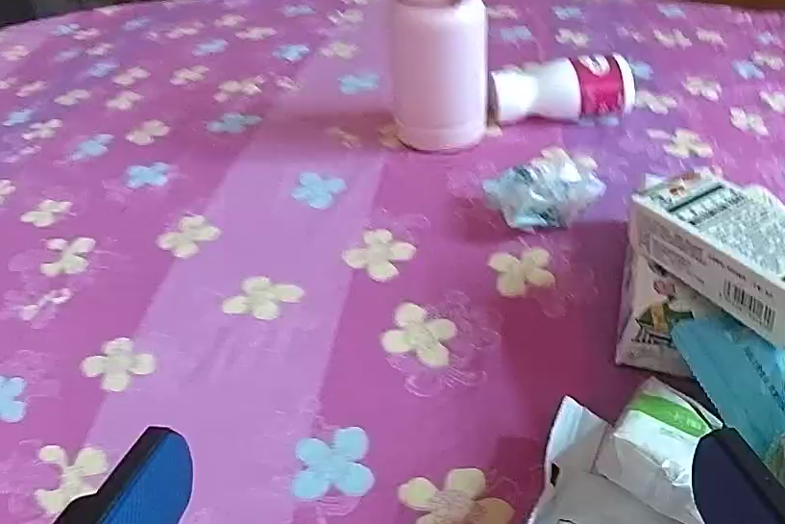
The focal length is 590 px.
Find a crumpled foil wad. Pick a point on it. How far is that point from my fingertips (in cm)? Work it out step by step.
Where the fingertips would meet: at (436, 418), depth ≈ 13.1 cm
Crumpled foil wad: at (539, 185), depth ≈ 34.0 cm
Ahead = object depth - fingertip depth = 34.0 - 13.1 = 20.9 cm
Right of the fingertips ≈ 6.0 cm
Down from the fingertips ≈ -8.1 cm
Distance = sqrt(ahead^2 + right^2 + down^2) = sqrt(20.9^2 + 6.0^2 + (-8.1)^2) = 23.2 cm
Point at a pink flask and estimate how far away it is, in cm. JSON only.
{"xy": [436, 35], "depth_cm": 35.9}
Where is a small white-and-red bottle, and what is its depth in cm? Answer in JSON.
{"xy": [563, 91], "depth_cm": 42.6}
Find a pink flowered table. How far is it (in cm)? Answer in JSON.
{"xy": [151, 279], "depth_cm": 33.0}
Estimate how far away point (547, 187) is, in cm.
33.8
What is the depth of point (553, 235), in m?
0.351
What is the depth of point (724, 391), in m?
0.224
